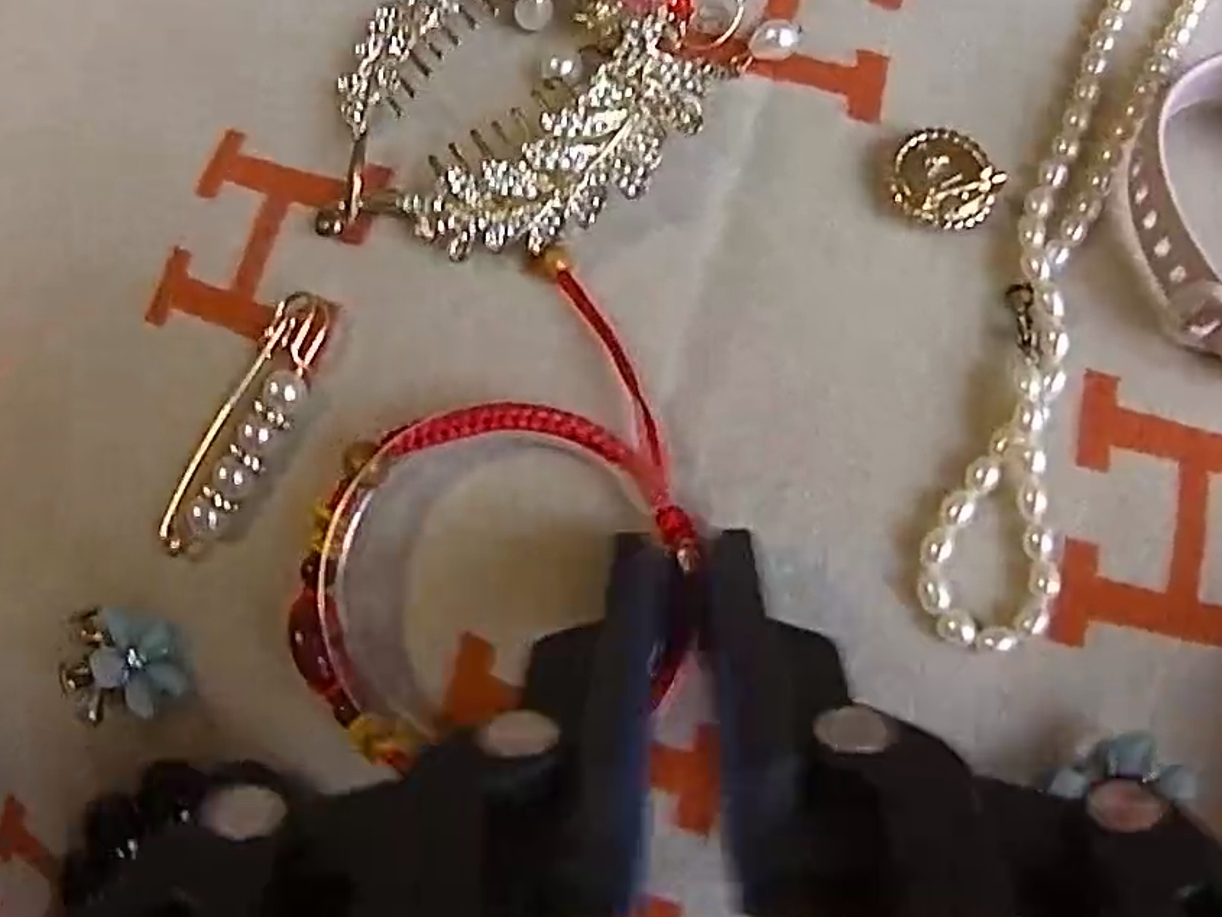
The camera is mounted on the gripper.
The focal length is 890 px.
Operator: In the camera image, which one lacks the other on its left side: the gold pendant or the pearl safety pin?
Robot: The pearl safety pin
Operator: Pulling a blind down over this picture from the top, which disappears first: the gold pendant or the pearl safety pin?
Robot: The gold pendant
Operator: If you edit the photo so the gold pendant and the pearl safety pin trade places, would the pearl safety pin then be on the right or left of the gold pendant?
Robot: Right
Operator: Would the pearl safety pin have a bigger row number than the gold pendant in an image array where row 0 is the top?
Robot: Yes
